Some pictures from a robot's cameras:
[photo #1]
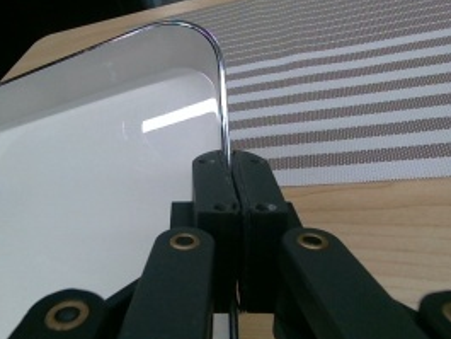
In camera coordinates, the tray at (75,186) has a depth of 17.2 centimeters.
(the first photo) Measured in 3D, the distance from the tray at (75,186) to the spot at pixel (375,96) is 21.7 centimeters.
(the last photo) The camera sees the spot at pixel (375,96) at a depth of 27.6 centimeters.
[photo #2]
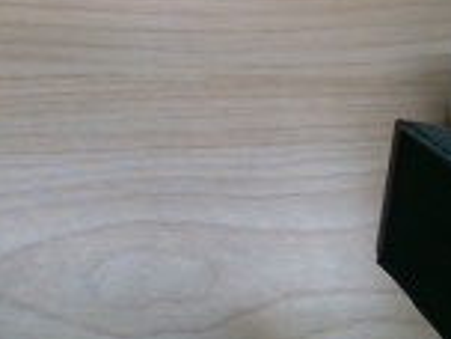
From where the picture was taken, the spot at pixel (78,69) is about 14.2 centimeters away.
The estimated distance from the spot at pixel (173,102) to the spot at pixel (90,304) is 4.9 centimeters.
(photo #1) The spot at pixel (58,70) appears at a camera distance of 18.1 centimeters.
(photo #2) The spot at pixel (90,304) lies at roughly 11.9 centimeters from the camera.
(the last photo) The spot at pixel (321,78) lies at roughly 15.8 centimeters from the camera.
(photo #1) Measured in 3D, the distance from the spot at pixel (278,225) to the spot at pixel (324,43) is 30.2 centimeters.
